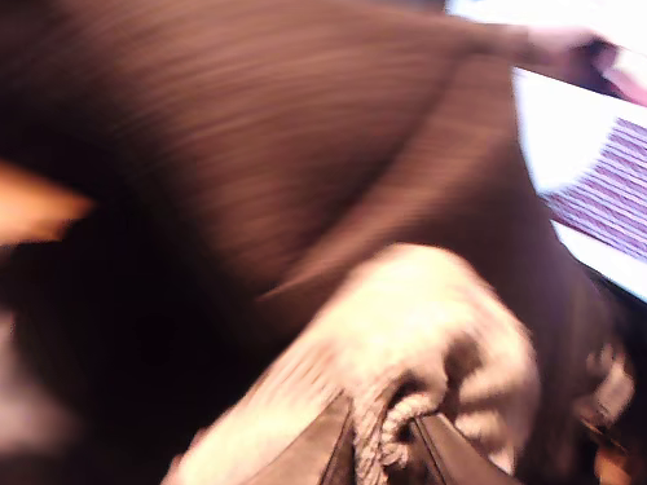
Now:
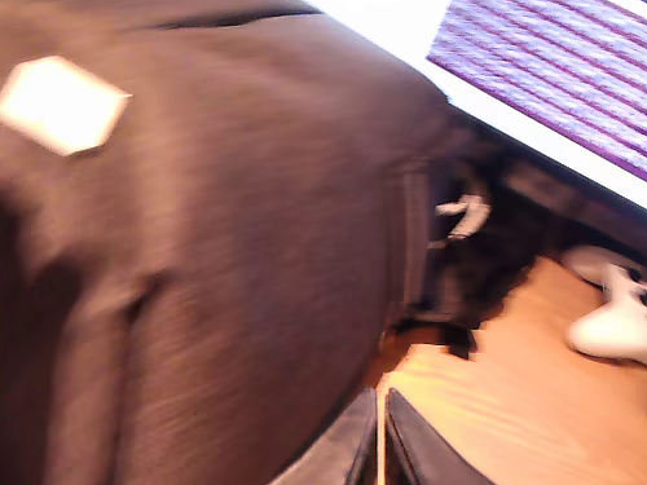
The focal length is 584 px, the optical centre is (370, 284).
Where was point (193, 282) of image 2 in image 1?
hidden
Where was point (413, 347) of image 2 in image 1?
out of view
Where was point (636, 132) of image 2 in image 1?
out of view
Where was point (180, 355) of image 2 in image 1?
out of view
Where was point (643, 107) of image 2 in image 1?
out of view
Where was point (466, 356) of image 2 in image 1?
out of view
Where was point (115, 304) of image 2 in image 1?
out of view
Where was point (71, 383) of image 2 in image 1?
out of view
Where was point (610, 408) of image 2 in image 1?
out of view
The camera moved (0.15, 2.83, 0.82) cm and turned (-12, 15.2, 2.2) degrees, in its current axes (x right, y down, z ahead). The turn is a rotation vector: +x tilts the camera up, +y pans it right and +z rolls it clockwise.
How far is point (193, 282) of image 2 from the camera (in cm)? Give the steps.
Match in image 1: hidden, so can't triangulate
Depth ~ 24.0 cm
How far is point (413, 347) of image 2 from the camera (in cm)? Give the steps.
Match in image 1: out of view, so can't triangulate
Depth ~ 48.7 cm
